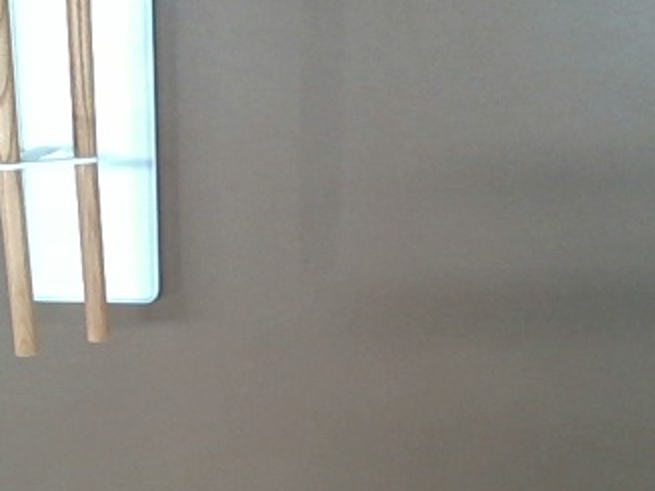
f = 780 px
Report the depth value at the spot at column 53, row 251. approx. 586 millimetres
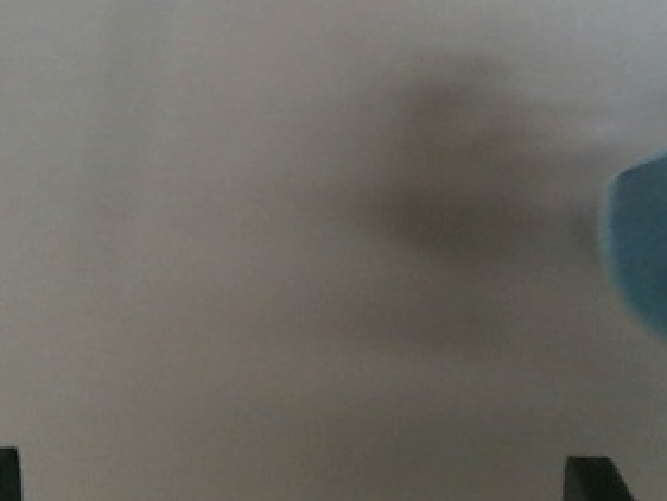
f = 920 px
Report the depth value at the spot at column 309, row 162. approx. 516 millimetres
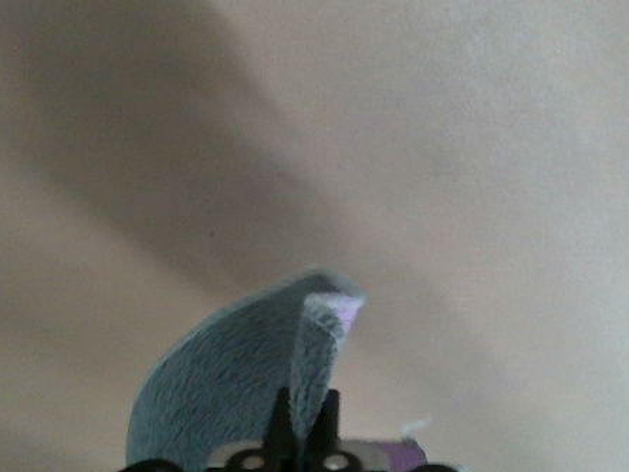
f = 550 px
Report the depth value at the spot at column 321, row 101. approx. 279 millimetres
